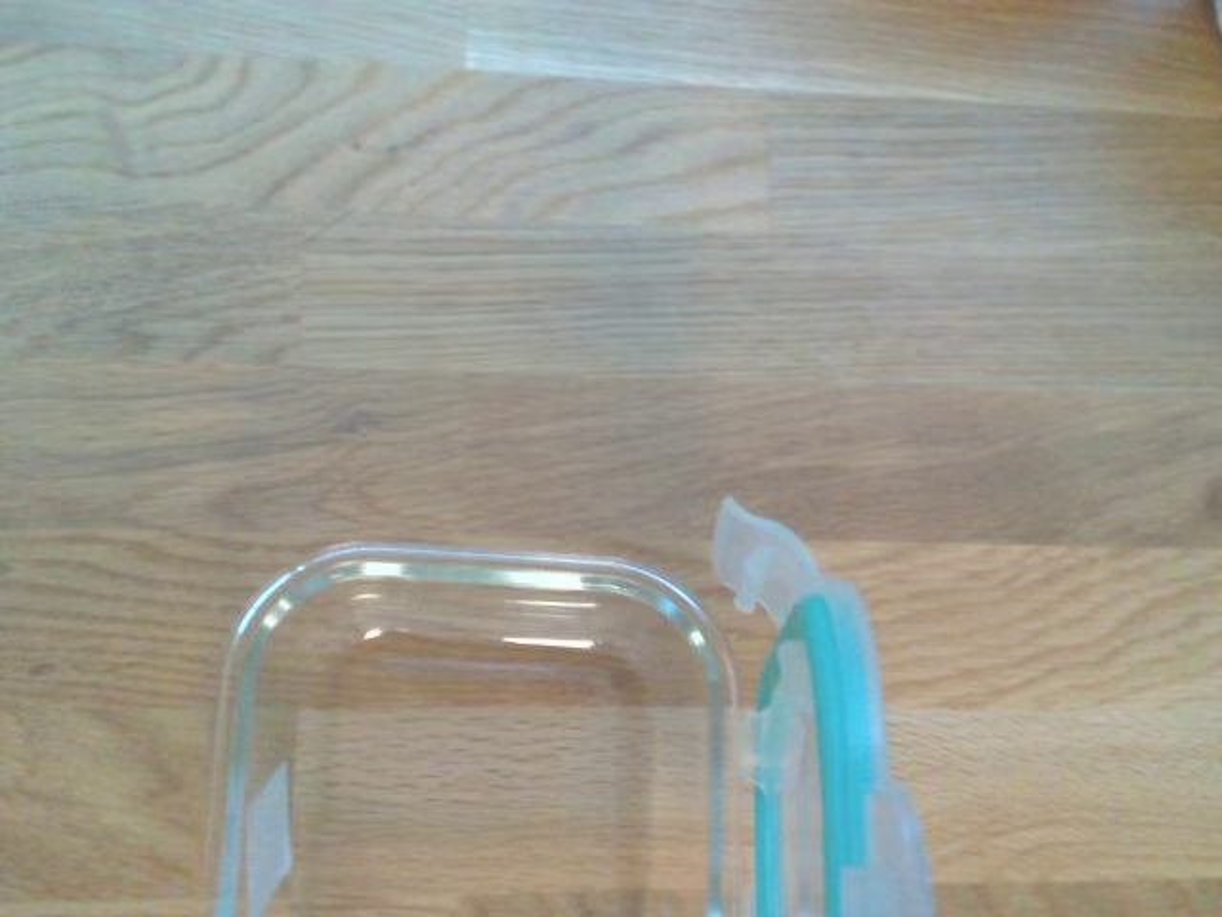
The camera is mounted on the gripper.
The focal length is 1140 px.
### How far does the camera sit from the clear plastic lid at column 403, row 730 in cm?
33.5 cm

